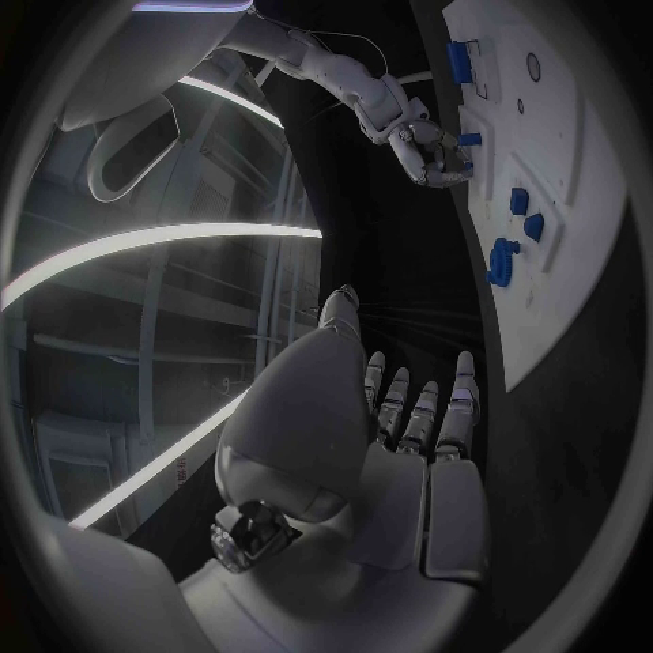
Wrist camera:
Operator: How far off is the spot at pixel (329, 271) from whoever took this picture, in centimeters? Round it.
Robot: Approx. 180 cm
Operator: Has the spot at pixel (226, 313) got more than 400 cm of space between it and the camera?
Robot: No
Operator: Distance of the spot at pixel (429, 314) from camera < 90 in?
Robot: Yes
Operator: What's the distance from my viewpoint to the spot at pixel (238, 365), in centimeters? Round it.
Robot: Approx. 220 cm
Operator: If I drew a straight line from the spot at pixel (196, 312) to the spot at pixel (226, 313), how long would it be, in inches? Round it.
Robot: Approx. 15 in
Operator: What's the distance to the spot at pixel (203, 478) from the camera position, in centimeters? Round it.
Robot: Approx. 66 cm
